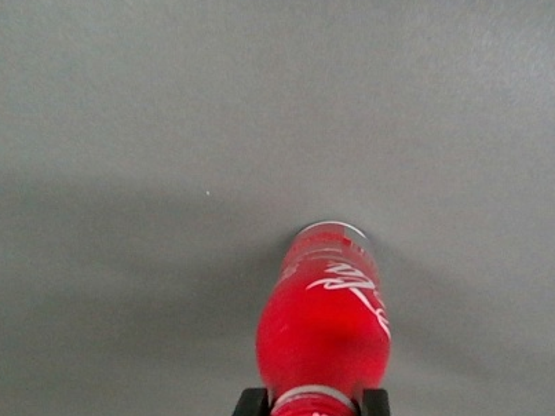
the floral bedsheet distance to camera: Not in this picture.
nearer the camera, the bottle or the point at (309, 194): The bottle.
